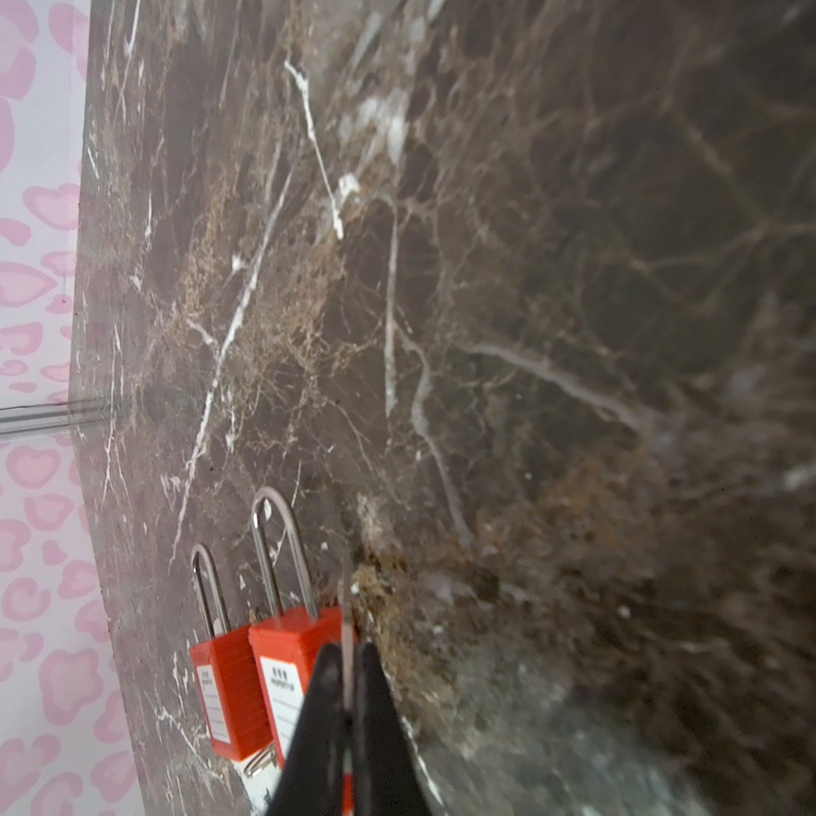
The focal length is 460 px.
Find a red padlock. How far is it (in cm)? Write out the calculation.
Location: (222, 655)
Endpoints: (198, 545), (245, 757)
Size in pixels = sqrt((245 - 198)^2 + (757 - 545)^2) = 217 px
True size ≈ 10.0 cm
Depth = focal length * true size / size in pixels = 460 * 10.0 / 217 = 21.2 cm
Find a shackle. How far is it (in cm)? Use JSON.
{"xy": [268, 494], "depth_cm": 17.7}
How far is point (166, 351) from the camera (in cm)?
26.4
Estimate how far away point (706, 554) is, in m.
0.066
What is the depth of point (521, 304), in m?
0.084
